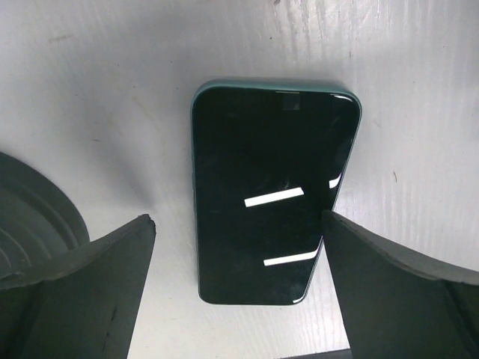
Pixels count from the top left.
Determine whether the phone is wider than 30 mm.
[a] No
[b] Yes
b
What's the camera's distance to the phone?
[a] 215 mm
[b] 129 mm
b
